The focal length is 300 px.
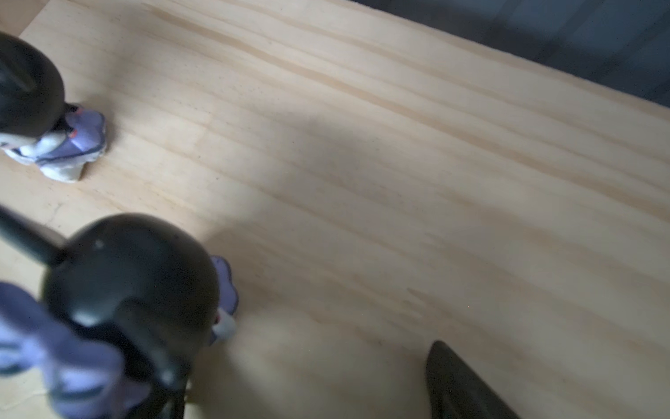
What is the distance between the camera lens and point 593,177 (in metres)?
0.125

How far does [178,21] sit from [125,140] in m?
0.062

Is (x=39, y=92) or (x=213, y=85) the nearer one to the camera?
(x=39, y=92)

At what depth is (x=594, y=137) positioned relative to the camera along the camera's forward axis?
12.9 centimetres

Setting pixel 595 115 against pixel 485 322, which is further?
pixel 595 115

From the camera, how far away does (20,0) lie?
0.120 meters

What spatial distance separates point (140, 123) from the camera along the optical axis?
0.119 meters

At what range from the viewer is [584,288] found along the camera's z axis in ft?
0.374

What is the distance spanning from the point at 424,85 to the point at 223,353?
0.126m

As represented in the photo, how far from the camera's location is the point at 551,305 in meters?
0.112

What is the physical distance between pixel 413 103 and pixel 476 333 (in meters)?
0.085

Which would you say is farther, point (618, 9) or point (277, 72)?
point (618, 9)

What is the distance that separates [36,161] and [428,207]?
14.5cm

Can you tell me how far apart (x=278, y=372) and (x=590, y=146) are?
0.144m

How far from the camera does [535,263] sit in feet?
0.377

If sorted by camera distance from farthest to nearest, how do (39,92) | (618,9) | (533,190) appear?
1. (618,9)
2. (533,190)
3. (39,92)

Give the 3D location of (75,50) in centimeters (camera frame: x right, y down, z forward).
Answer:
(-12.2, -7.0, 12.5)

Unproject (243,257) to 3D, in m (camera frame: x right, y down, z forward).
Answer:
(-0.034, 0.016, 0.108)

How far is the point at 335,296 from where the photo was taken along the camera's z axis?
0.107m

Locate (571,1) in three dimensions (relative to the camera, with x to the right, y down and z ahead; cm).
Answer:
(20.2, -16.8, 26.5)

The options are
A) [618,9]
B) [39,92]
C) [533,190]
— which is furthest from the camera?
[618,9]

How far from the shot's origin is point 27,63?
0.262 ft

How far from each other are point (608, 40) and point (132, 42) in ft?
1.263
